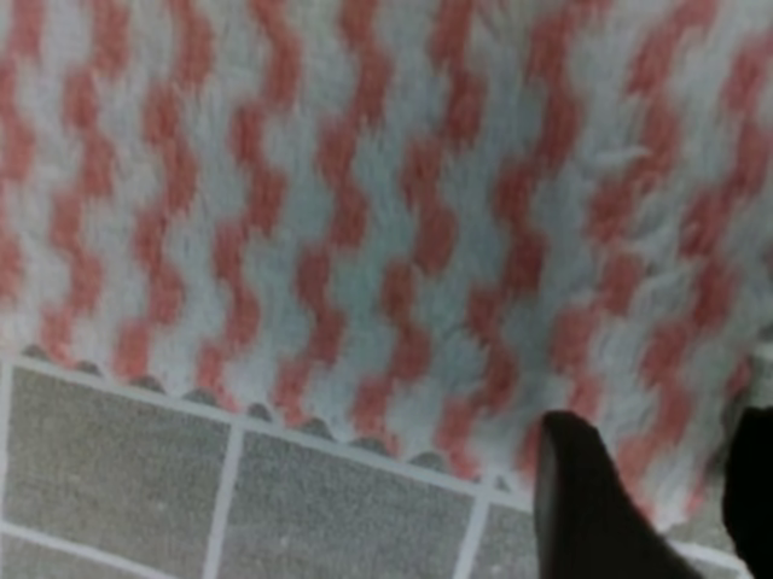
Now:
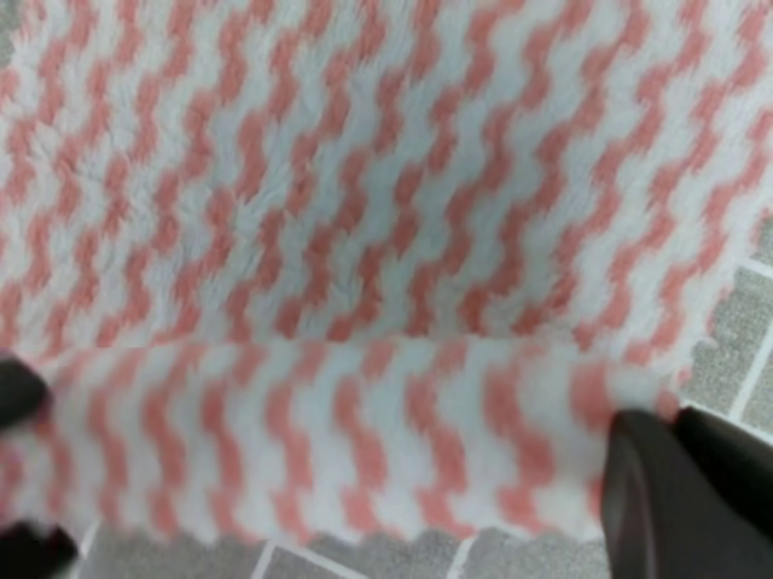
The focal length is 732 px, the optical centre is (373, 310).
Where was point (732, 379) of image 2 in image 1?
out of view
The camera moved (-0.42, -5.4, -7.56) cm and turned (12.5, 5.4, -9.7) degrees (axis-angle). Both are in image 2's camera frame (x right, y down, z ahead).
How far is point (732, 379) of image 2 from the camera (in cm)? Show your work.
In image 1: out of view, so can't triangulate
Depth by eye ≈ 20.1 cm
